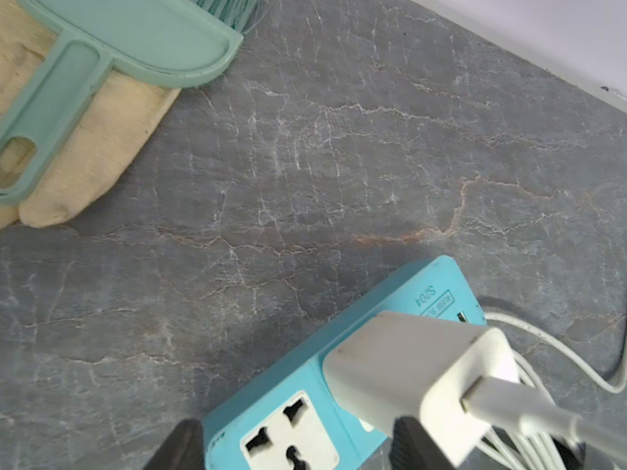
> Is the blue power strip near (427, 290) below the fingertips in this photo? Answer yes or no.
no
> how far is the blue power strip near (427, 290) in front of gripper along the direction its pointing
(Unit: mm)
98
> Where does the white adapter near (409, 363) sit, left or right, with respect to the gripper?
right
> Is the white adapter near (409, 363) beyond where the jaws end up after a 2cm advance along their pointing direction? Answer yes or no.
yes
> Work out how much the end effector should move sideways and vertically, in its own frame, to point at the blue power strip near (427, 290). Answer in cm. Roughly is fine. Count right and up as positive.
[+7, -3]
